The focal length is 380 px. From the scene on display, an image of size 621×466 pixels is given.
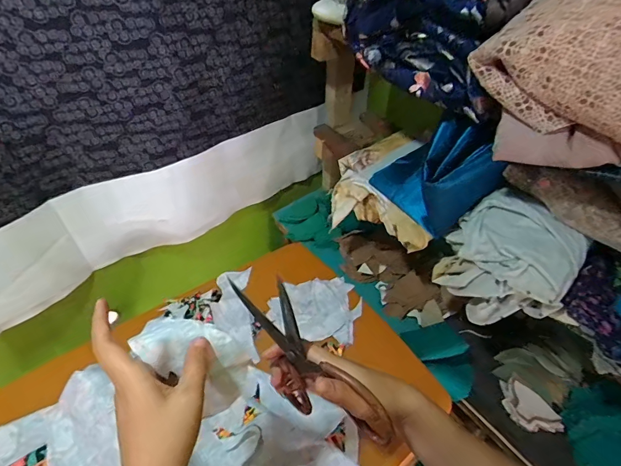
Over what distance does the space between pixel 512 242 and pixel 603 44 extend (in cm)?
28.3

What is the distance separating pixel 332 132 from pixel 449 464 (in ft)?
2.46

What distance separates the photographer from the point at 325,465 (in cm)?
53.6

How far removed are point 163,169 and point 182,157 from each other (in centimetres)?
5.2

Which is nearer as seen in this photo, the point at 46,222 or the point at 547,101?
the point at 547,101

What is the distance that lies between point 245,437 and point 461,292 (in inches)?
16.60

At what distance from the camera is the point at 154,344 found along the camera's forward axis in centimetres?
30.2

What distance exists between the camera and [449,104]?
59.6 cm

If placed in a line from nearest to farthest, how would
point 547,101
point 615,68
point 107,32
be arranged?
point 615,68, point 547,101, point 107,32

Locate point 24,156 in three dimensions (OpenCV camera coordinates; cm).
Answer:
(-50.3, -13.4, 66.6)

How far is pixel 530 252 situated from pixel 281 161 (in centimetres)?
69.3

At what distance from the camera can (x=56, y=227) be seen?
78.6 cm

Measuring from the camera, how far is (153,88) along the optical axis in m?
0.72

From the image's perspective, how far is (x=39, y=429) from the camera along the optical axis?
571 millimetres

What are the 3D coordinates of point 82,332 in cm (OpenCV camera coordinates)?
(-62.2, 27.2, 103.6)

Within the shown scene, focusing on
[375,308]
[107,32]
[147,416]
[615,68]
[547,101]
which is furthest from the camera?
[375,308]

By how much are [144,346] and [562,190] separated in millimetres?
596

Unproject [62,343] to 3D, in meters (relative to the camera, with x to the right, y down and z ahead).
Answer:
(-0.649, 0.289, 0.992)

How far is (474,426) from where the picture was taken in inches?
28.54

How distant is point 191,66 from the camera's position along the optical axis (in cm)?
74.2

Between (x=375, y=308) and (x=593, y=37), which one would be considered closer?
(x=593, y=37)

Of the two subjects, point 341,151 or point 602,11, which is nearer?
point 602,11

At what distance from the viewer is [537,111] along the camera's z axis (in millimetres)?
476
